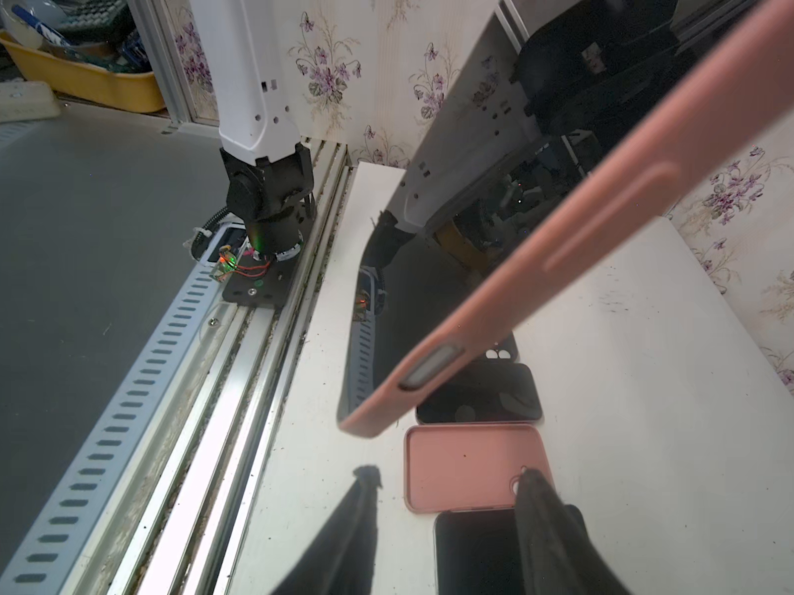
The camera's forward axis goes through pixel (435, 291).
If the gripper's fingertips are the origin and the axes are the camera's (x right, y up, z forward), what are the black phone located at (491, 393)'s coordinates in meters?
0.053, -0.058, 0.297

